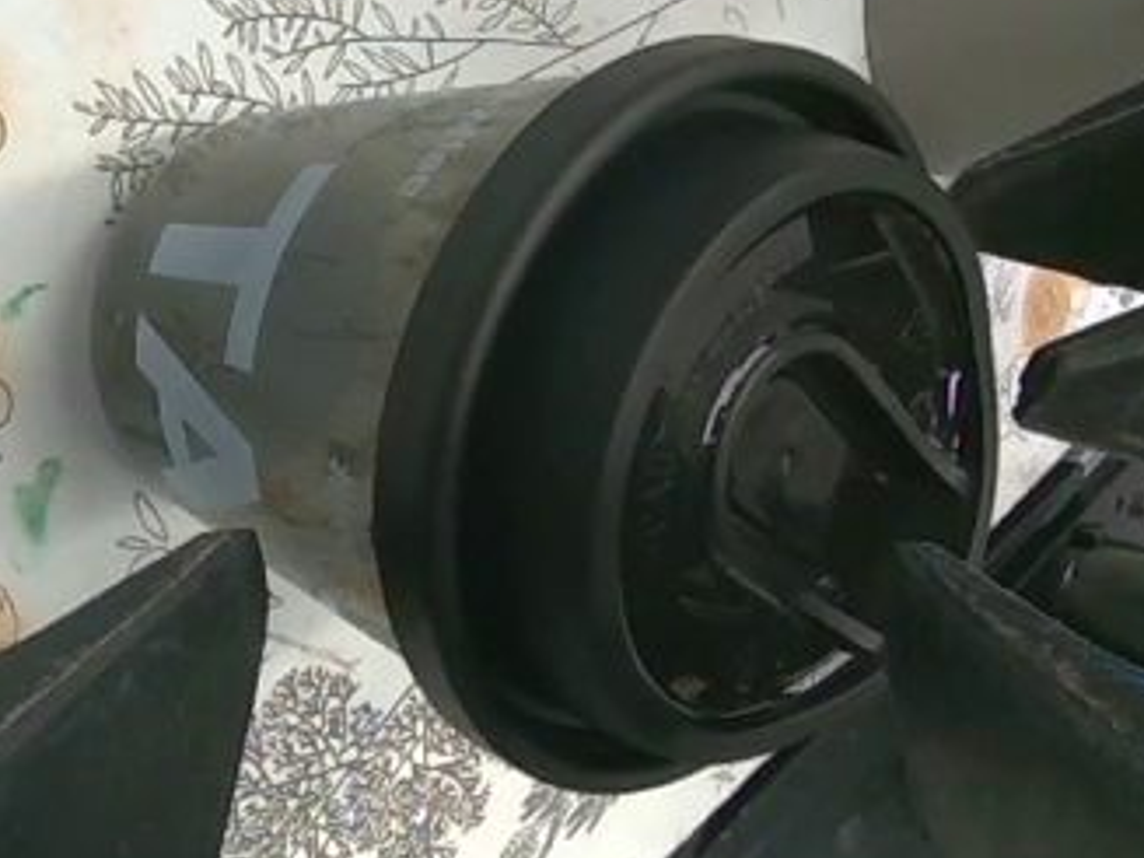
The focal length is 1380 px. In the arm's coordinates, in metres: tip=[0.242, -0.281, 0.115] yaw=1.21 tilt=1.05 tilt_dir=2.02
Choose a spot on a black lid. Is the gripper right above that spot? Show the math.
Black lid: pixel (704, 288)
Going straight down, the gripper lands at: (568, 571)
Error right in the picture ≈ 0.004 m
Error up in the picture ≈ 0.031 m
Picture right, in the arm's axes = (cos(yaw), sin(yaw)) = (cos(1.21), sin(1.21)) = (0.353, 0.936)
Picture up, in the arm's axes = (-sin(yaw), cos(yaw)) = (-0.936, 0.353)
Move = error right × picture right + error up × picture up = 0.004 × (0.353, 0.936) + 0.031 × (-0.936, 0.353) = (-0.028, 0.015) m
Target = tip + move = (0.242, -0.281) + (-0.028, 0.015) = (0.214, -0.266) m
Length of the move = √((-0.028)² + 0.015²) = 0.032 m
Lined up (within 0.02 m)? 0.032 ≥ 0.02, so no
